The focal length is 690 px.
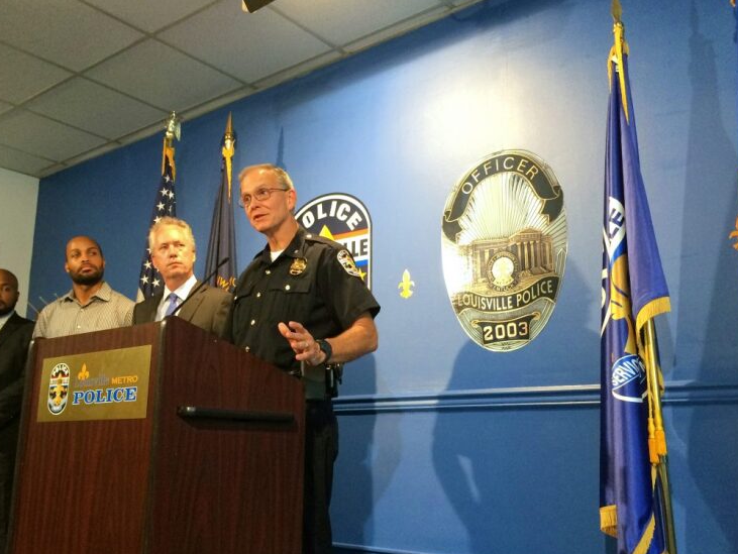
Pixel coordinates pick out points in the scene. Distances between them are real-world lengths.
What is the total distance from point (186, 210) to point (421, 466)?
206 cm

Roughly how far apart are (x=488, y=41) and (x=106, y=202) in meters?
2.70

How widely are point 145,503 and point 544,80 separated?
2095 mm

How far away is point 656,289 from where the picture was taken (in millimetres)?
1970

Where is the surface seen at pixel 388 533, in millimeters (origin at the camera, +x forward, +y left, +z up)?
(2722, -75, -1011)

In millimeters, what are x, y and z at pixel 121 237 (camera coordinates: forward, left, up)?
(4231, 1521, 242)

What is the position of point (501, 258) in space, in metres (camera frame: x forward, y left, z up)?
(2.62, -0.50, 0.07)

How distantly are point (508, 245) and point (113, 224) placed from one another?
272 centimetres

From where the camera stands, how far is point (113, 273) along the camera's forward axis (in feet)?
13.9

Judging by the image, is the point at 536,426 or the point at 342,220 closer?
the point at 536,426

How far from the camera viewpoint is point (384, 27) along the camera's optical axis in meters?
3.10

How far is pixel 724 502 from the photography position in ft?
6.66

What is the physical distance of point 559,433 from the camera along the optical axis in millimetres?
2366

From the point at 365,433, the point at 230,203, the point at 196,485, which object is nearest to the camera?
the point at 196,485

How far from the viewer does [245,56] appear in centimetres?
335

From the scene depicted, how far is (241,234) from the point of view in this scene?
11.6 ft

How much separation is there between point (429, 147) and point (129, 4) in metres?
1.41

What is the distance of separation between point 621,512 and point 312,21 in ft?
7.59

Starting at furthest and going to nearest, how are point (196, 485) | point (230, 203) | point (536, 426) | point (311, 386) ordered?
point (230, 203) > point (536, 426) > point (311, 386) > point (196, 485)

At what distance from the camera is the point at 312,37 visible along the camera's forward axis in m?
3.19

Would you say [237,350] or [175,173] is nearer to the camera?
[237,350]

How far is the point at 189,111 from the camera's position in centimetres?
392

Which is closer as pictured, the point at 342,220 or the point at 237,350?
the point at 237,350
